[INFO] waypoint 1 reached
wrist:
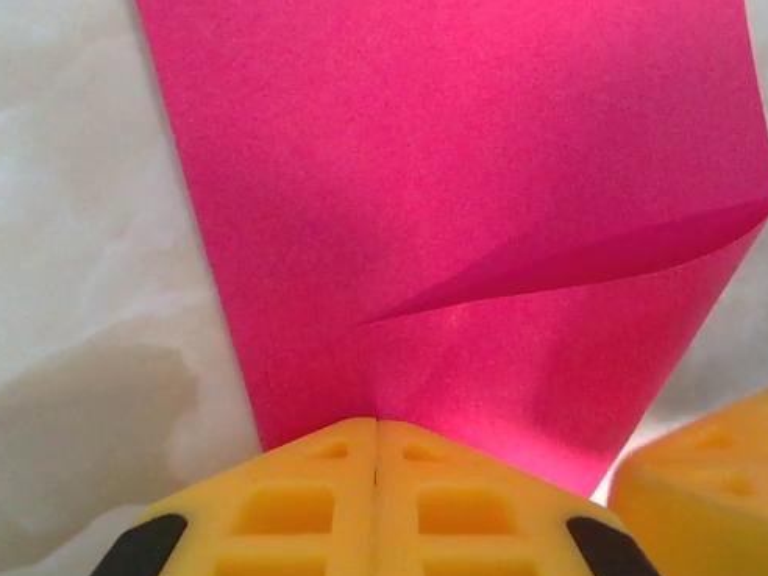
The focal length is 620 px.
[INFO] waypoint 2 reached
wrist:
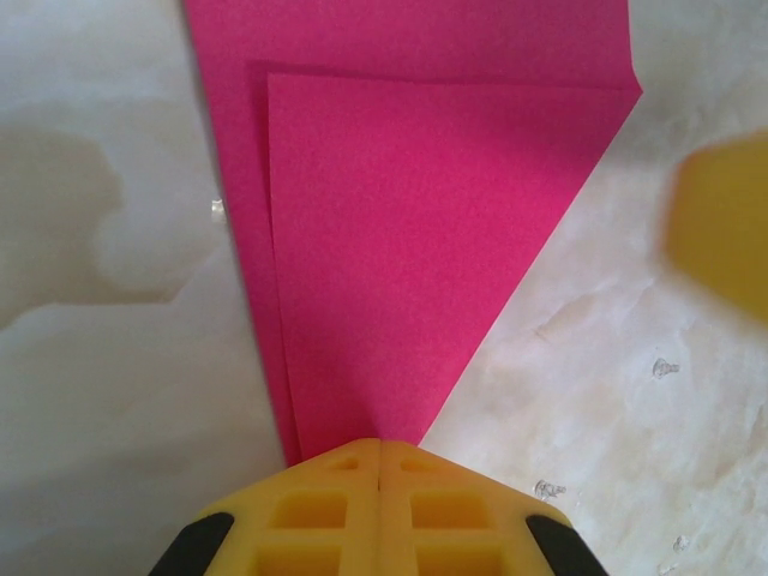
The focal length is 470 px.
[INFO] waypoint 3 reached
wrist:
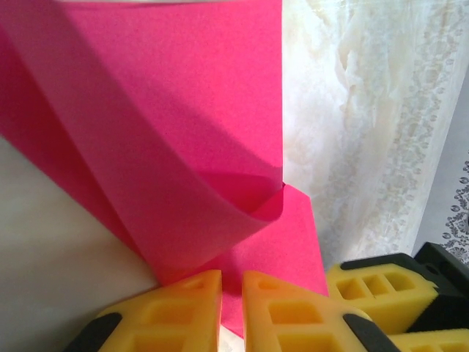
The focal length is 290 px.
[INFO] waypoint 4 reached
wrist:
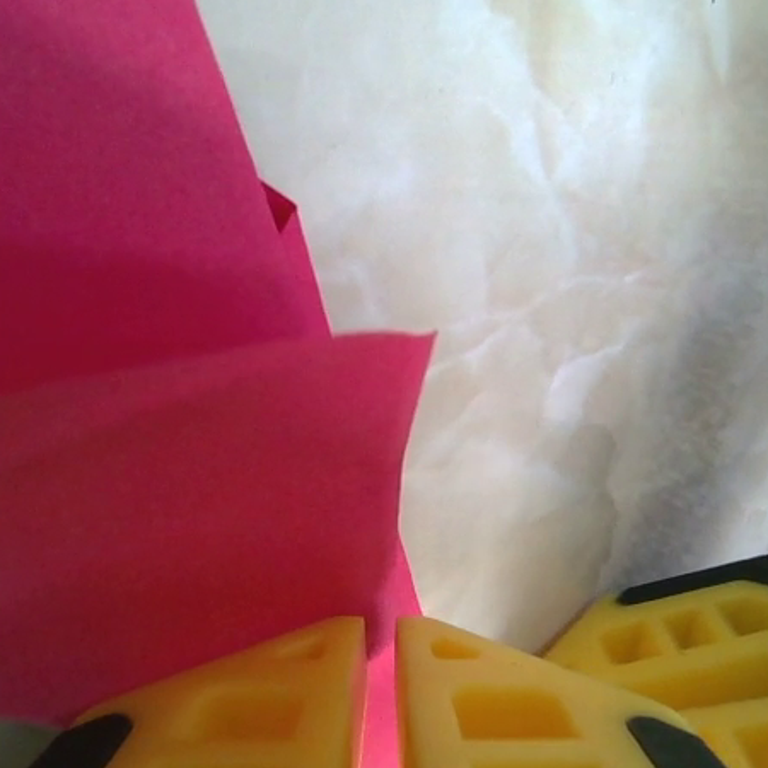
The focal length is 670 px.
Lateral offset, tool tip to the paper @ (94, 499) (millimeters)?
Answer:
25 mm to the left
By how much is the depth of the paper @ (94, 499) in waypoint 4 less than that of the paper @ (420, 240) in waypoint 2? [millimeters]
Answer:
32 mm
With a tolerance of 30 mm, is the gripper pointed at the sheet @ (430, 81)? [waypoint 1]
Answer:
No
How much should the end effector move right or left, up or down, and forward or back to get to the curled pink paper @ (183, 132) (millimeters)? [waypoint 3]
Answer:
11 mm to the left; 53 mm up; 6 mm back
